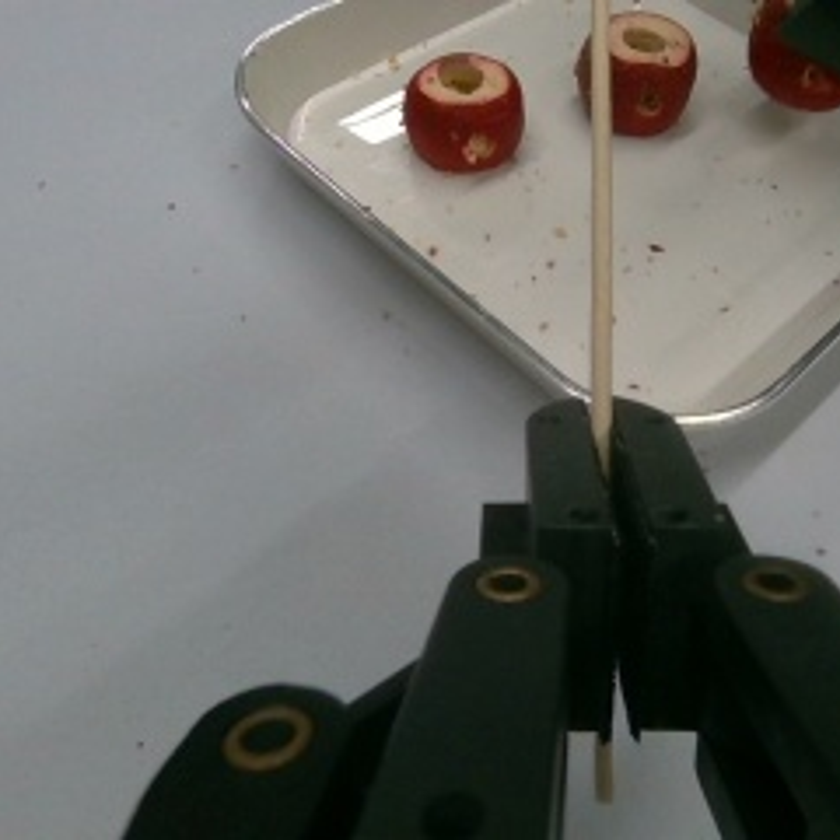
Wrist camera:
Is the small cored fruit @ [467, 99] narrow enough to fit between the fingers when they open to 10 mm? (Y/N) N
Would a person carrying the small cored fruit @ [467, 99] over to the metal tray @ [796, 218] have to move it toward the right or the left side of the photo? Right
